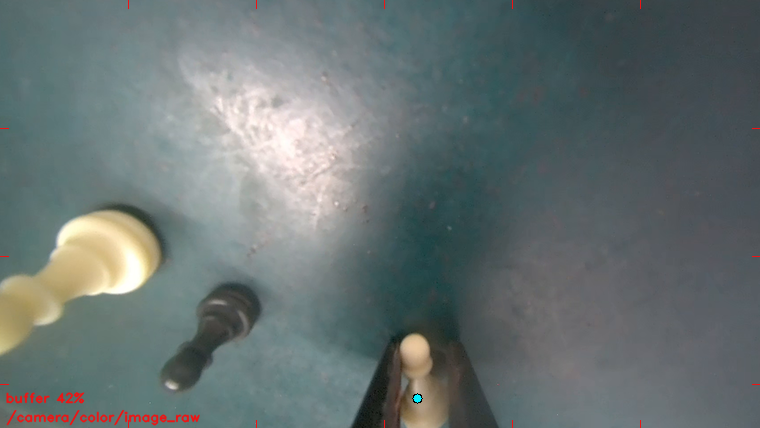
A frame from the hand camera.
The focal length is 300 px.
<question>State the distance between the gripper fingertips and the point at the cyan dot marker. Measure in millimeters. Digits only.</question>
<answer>10</answer>
